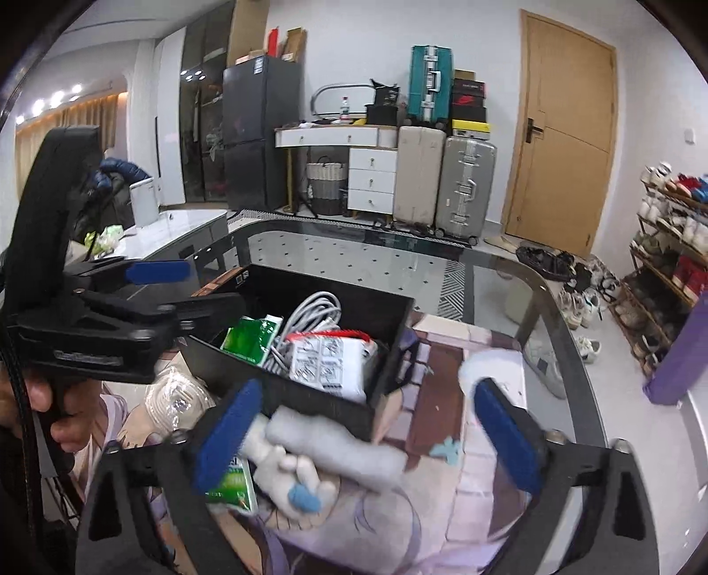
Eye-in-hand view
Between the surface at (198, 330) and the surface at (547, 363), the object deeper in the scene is the surface at (547, 363).
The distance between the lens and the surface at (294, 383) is 0.153 meters.
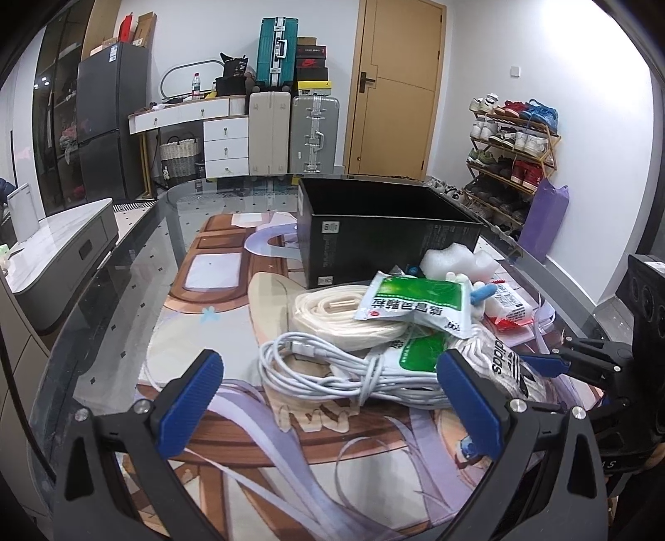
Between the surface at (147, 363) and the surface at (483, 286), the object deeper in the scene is the surface at (483, 286).
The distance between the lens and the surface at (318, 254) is 0.203 meters.
